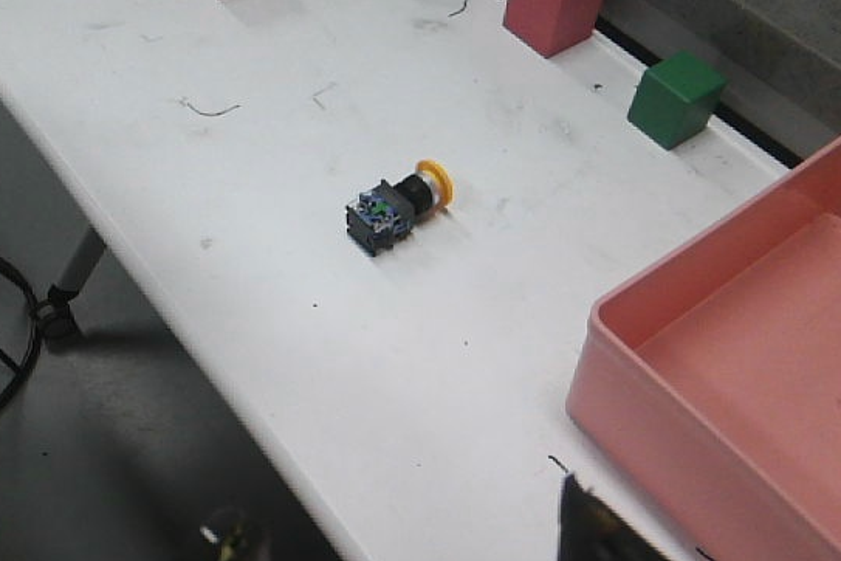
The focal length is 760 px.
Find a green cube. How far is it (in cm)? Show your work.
Location: (679, 93)
Edge pixels: (642, 79), (707, 118)
Size in the image = √((707 - 642)² + (118 - 79)²) = 76 px
Real size ≈ 6.2 cm
Depth = focal length · real size / size in the image = 760 · 6.2 / 76 = 62.0 cm
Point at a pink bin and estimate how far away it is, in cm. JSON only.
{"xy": [733, 380], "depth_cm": 50.1}
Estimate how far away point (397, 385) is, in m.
0.489
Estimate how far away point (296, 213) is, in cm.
56.3
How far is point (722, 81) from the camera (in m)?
0.596
